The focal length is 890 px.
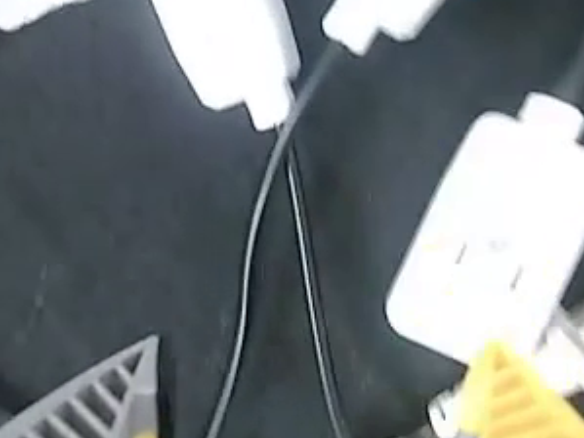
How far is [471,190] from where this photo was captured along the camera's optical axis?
181mm

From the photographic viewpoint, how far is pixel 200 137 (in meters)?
0.202

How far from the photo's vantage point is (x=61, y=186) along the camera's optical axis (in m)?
0.207

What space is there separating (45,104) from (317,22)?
6.5 centimetres

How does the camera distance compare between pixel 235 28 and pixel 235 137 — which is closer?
pixel 235 28

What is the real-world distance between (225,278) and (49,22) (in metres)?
0.072

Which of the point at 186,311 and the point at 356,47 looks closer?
the point at 356,47

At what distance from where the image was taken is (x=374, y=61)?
0.639 feet

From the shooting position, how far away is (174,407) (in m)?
0.218

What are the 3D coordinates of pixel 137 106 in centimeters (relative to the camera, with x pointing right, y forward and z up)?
(-3.5, 20.1, 2.6)

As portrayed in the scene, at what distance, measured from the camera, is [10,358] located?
219 mm

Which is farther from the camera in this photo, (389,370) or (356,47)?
(389,370)

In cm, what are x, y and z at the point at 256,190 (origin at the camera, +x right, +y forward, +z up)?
(-0.8, 20.3, 0.7)

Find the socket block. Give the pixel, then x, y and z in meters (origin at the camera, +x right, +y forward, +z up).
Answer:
(499, 243), at (0.041, 0.180, -0.005)

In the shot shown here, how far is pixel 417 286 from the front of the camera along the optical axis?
18.3 centimetres

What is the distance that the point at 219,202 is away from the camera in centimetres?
20.5

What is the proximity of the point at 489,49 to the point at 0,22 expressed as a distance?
105mm

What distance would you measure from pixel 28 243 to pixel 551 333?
0.121 metres
